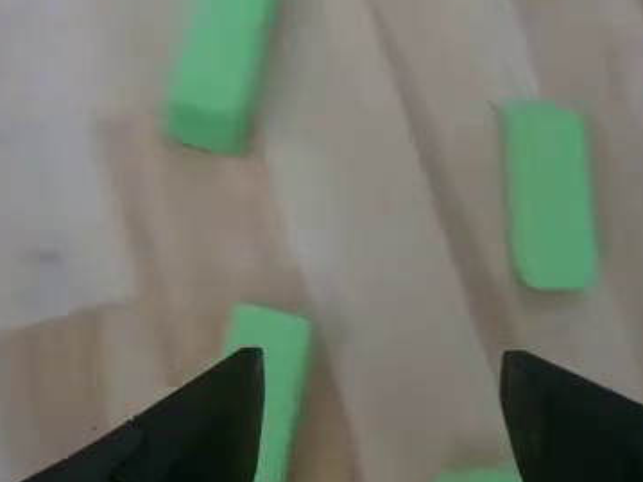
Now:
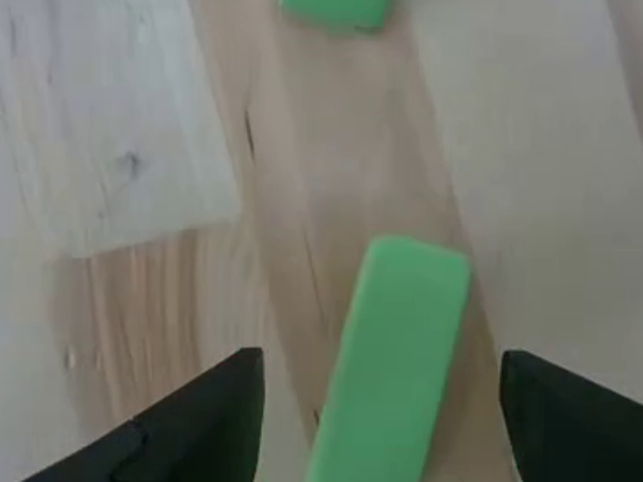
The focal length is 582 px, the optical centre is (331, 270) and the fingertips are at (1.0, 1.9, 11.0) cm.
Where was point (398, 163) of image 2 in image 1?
[257, 250]
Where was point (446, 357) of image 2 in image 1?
[297, 401]
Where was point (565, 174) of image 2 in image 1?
[385, 254]
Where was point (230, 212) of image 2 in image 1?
[127, 293]
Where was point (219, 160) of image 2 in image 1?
[117, 253]
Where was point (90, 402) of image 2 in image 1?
[16, 461]
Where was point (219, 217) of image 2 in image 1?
[118, 297]
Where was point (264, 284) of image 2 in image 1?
[157, 351]
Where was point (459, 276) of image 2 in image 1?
[303, 337]
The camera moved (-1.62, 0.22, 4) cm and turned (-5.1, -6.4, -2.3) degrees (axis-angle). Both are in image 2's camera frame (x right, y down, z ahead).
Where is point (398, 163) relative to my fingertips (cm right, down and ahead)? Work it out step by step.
In image 1: (257, 250)
Lens distortion: small
Without the rotation = (257, 250) rotated by (5.1, 6.4, 2.3) degrees = (324, 197)
Disparity in x = 324 − 398 = -74 px
Pixels from centre = 324 − 331 = -7 px
Depth = (focal length × move right − pixels from centre × move ahead) / disparity = (582 × (-1.62) − (-7) × 4) / (-74) = (-942.84 − (-28)) / (-74) = -914.84 / (-74) = 12.4 cm
Right of the camera = (x − centre x) × depth / focal length = (398 − 331) × 12.4 / 582 = 1.4 cm
Down from the camera = (y − centre y) × depth / focal length = (163 − 270) × 12.4 / 582 = -2.3 cm
Offset = (right, down, depth) − fingertips = (1.4, -2.3, 12.4) − (1.0, 1.9, 11.0) = (0.4, -4.2, 1.4) cm
Between the fingers? no
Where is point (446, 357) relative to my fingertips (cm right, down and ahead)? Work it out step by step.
In image 1: (297, 401)
Lens distortion: small
Without the rotation = (297, 401) rotated by (5.1, 6.4, 2.3) degrees = (358, 347)
Disparity in x = 358 − 446 = -88 px
Pixels from centre = 358 − 331 = 27 px
Depth = (focal length × move right − pixels from centre × move ahead) / disparity = (582 × (-1.62) − 27 × 4) / (-88) = (-942.84 − 108) / (-88) = -1050.84 / (-88) = 11.9 cm
Right of the camera = (x − centre x) × depth / focal length = (446 − 331) × 11.9 / 582 = 2.4 cm
Down from the camera = (y − centre y) × depth / focal length = (357 − 270) × 11.9 / 582 = 1.8 cm
Offset = (right, down, depth) − fingertips = (2.4, 1.8, 11.9) − (1.0, 1.9, 11.0) = (1.4, -0.1, 0.9) cm
Between the fingers? maybe
